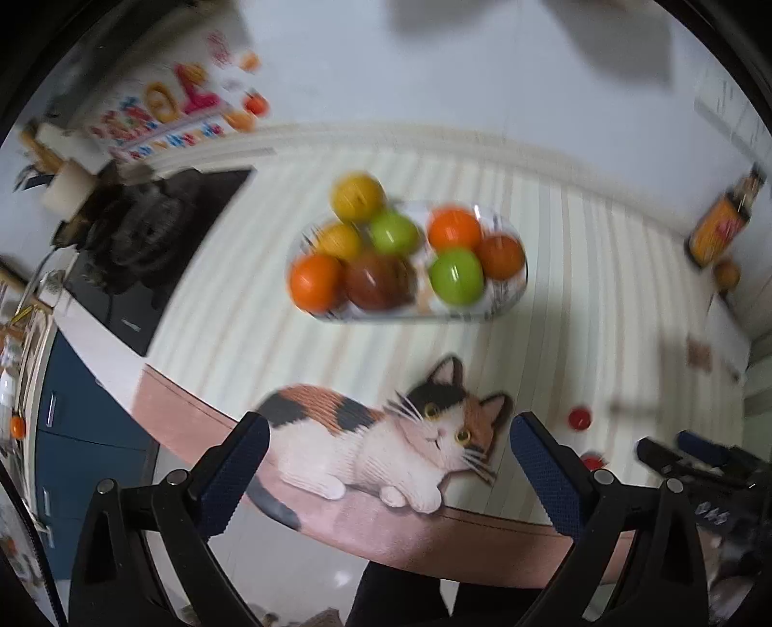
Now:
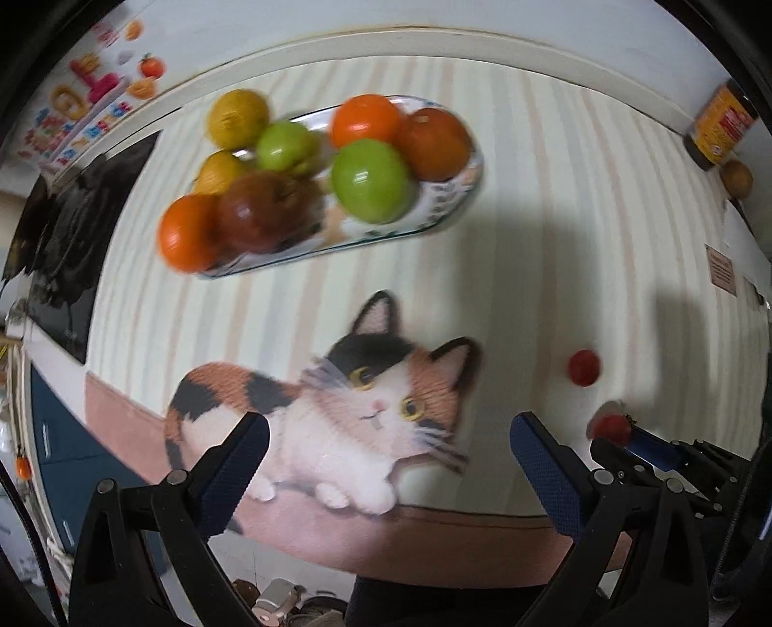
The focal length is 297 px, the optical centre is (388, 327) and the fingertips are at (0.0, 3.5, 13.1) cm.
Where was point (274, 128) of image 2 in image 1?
[388, 216]
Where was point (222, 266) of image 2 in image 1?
[333, 313]
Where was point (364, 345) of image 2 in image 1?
[435, 390]
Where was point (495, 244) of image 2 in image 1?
[529, 329]
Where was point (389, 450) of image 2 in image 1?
[442, 465]
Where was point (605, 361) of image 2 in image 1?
[594, 417]
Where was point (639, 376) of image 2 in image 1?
[618, 431]
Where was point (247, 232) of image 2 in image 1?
[370, 296]
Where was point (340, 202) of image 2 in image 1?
[432, 286]
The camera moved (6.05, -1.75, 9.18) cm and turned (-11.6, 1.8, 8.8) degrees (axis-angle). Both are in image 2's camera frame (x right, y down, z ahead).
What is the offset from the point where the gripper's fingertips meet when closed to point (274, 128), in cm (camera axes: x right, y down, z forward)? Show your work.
Same point in image 1: (388, 216)
Lens distortion: too large to triangulate
Estimated depth: about 19.1 cm
Right of the camera: about -9.4 cm
Down from the camera: about -16.4 cm
From the fingertips = (right, down, depth) - fingertips = (-9.4, -16.4, 19.1) - (0.0, 3.5, 13.1) = (-9.4, -19.9, 6.0) cm
Between the fingers? no
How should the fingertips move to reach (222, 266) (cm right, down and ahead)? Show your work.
Same point in image 1: (333, 313)
Lens distortion: too large to triangulate
Estimated depth: about 21.4 cm
Right of the camera: about -13.7 cm
Down from the camera: about -5.1 cm
From the fingertips = (right, down, depth) - fingertips = (-13.7, -5.1, 21.4) - (0.0, 3.5, 13.1) = (-13.7, -8.6, 8.3) cm
Between the fingers? no
